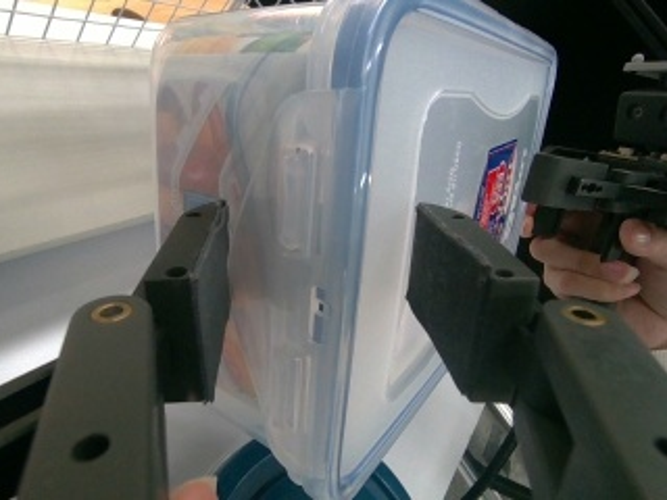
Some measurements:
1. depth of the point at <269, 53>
Somewhere near 103 mm.
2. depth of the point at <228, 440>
Somewhere near 264 mm.
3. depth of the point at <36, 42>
Somewhere near 296 mm.
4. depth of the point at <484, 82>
Somewhere near 175 mm.
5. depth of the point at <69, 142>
Somewhere near 275 mm.
